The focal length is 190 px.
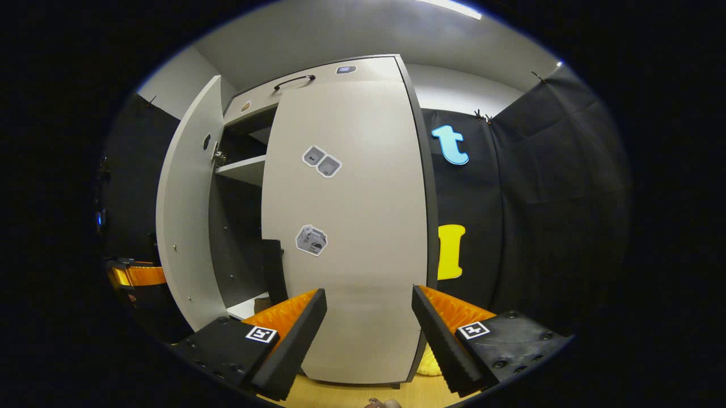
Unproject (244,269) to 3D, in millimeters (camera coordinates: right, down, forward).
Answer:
(-378, 216, 446)

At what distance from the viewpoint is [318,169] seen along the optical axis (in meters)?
0.25

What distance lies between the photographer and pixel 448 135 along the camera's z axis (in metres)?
0.88

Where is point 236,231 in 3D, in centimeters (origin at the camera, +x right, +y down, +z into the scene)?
(-38.6, 7.8, 44.4)

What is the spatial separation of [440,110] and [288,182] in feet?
3.67

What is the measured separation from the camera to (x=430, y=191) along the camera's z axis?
25.6 centimetres

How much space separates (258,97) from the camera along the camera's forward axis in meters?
0.36

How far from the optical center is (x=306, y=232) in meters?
0.24

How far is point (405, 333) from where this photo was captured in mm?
227

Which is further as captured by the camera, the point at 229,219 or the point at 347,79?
the point at 229,219

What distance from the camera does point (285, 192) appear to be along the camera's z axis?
0.24 m

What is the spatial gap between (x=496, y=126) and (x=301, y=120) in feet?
3.68

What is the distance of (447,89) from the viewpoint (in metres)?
0.95

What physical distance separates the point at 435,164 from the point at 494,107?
83.5cm

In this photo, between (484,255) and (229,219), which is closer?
(229,219)

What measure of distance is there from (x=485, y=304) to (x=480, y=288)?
0.464 feet

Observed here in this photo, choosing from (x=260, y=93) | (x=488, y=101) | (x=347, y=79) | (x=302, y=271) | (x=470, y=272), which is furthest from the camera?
(x=488, y=101)

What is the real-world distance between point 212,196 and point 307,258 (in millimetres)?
365

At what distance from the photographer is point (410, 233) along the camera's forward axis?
0.25 m

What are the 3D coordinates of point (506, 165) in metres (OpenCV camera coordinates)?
(0.780, -0.268, 0.737)

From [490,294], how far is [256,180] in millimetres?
1257

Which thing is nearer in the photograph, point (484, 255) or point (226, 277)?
point (226, 277)

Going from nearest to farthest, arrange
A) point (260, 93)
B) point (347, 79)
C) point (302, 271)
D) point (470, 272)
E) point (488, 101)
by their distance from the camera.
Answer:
point (302, 271) → point (347, 79) → point (260, 93) → point (470, 272) → point (488, 101)
